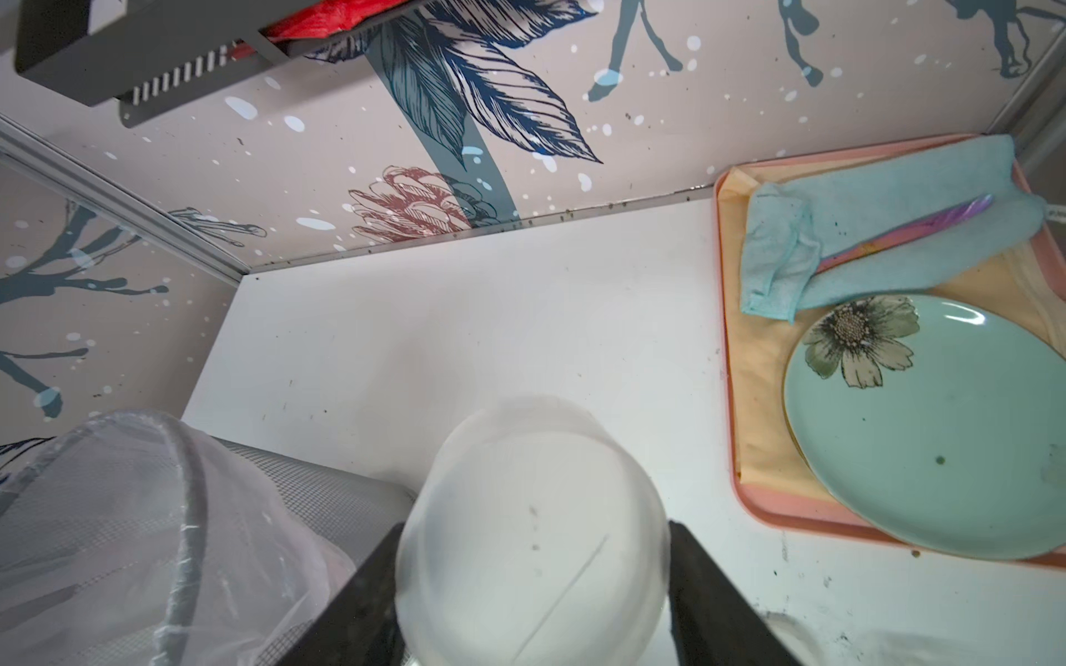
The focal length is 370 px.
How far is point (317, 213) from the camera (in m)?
0.64
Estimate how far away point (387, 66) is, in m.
0.42
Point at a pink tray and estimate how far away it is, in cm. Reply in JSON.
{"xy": [728, 370], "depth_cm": 37.5}
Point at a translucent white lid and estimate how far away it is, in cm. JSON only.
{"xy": [534, 520], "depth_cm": 8.2}
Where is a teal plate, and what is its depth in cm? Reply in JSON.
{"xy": [934, 439], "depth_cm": 30.2}
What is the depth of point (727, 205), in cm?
45.0
